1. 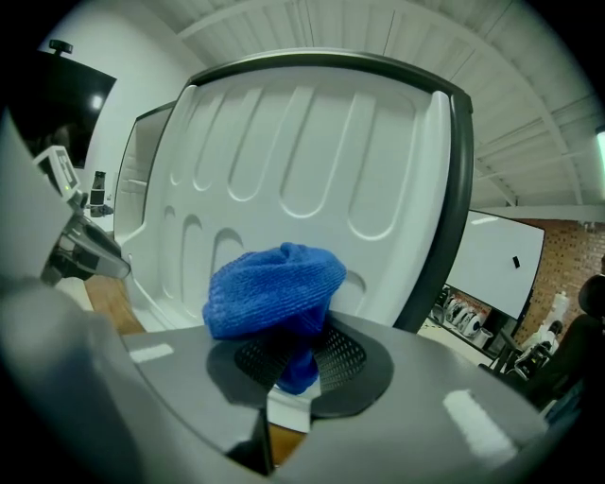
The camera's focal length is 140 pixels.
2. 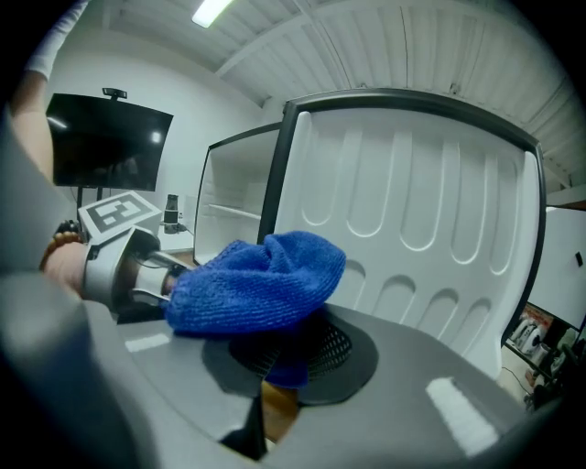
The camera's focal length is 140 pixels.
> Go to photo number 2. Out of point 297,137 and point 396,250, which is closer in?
point 396,250
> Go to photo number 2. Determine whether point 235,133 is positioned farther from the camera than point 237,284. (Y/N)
Y
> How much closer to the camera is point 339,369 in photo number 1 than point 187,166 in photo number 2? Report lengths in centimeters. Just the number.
126
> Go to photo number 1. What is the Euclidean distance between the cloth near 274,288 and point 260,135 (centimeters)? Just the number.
14
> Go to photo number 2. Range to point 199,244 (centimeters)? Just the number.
47
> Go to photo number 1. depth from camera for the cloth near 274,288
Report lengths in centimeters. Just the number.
7
